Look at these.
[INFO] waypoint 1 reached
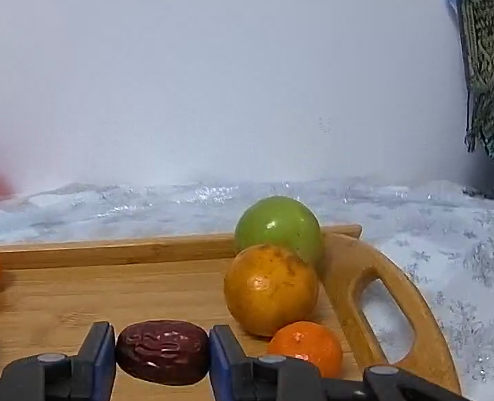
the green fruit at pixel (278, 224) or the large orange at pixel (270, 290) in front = The large orange.
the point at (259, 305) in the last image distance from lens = 26.1 centimetres.
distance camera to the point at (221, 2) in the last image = 65.0 centimetres.
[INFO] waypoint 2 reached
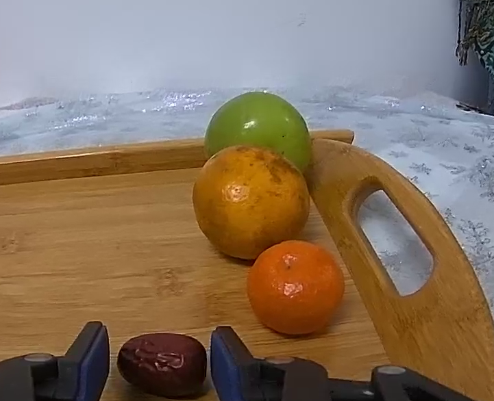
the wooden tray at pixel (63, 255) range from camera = 23.7 centimetres.
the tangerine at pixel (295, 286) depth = 18.0 centimetres.
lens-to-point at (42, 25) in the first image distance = 63.4 centimetres.
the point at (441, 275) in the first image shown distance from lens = 35.9 centimetres.
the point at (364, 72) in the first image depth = 69.5 centimetres.
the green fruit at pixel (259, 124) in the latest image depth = 25.7 centimetres.
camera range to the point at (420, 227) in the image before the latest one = 46.0 centimetres.
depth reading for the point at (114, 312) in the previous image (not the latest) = 30.7 centimetres.
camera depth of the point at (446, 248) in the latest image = 18.9 centimetres.
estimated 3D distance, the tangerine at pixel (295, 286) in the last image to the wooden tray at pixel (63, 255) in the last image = 12.1 centimetres.
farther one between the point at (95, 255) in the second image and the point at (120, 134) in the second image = The point at (120, 134) in the second image.
